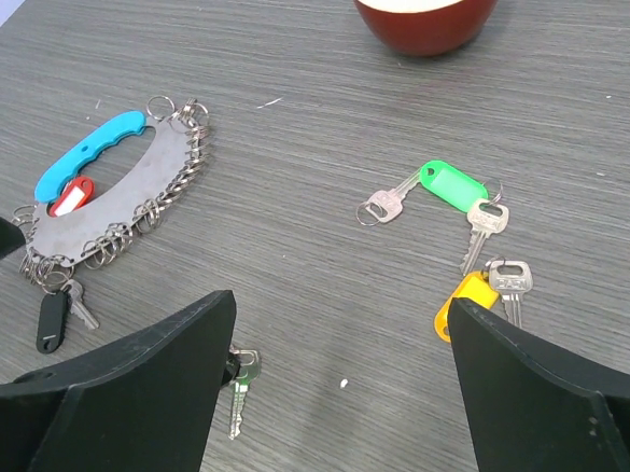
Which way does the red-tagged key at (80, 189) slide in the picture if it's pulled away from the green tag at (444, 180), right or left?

left

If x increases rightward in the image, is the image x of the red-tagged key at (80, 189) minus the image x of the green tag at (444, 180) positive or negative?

negative

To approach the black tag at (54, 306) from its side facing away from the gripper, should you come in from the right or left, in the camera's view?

left

